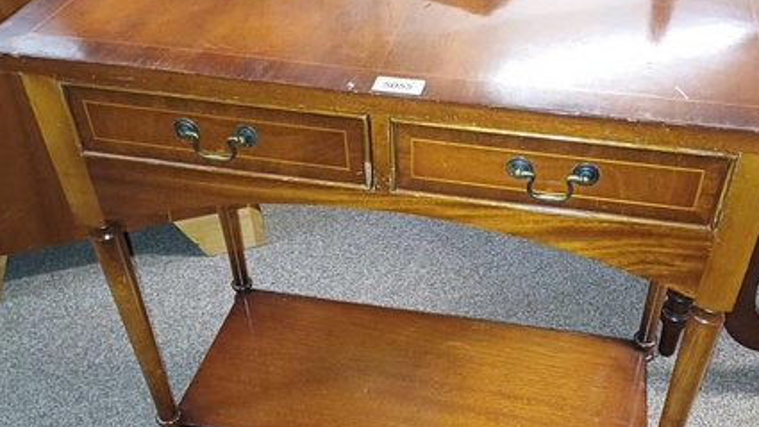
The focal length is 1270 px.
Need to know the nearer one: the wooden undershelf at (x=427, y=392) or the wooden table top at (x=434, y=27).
the wooden table top
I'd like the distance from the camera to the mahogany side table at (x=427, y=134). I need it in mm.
1146 mm
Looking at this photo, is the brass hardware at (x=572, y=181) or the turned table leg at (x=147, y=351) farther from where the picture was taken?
the turned table leg
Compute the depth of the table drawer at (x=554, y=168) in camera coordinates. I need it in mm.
1143 mm
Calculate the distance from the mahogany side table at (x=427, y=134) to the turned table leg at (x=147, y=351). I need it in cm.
46.1 cm
